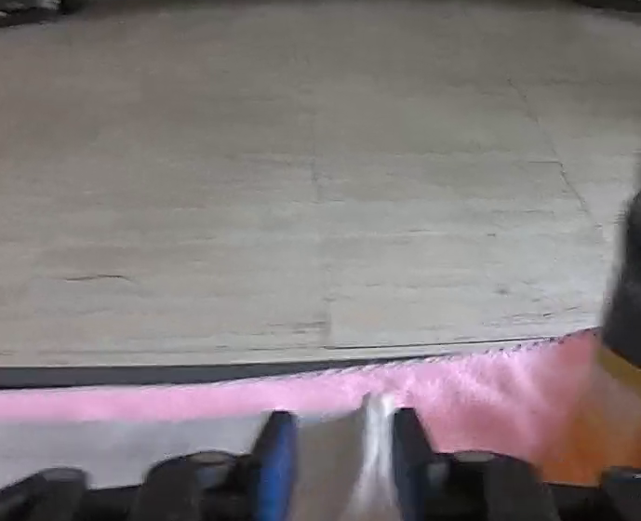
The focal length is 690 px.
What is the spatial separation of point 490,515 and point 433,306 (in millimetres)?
868

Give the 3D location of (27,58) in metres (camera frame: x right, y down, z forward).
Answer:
(-0.808, -0.554, 1.744)

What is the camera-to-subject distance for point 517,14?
190.9 cm

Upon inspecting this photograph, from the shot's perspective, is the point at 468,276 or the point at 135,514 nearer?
the point at 135,514

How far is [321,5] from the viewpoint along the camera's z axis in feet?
6.415

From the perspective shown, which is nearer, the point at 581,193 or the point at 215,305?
the point at 215,305

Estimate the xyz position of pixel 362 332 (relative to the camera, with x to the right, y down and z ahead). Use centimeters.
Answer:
(5.4, 9.3, 89.7)

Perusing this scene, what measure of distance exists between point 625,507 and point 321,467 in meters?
0.239

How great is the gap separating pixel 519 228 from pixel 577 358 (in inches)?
29.76

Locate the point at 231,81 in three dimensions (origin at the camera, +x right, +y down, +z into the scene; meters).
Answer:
(-0.204, -0.406, 1.543)

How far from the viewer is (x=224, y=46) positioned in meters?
1.716

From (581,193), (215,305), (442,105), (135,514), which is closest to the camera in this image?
(135,514)

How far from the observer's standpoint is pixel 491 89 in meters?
1.493

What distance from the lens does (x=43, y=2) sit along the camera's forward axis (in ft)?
6.308

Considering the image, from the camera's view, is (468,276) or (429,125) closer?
(468,276)

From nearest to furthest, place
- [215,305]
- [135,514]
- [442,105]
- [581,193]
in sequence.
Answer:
[135,514] → [215,305] → [581,193] → [442,105]

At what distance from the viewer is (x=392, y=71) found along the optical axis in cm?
157.0

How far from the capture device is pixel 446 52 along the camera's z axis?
1.660 meters

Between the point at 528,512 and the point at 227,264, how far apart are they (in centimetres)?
95.3

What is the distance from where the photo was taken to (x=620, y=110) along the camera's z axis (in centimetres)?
143.2

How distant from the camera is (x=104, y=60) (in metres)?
1.680

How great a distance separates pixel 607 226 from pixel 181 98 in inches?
36.23

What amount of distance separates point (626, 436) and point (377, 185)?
962 mm
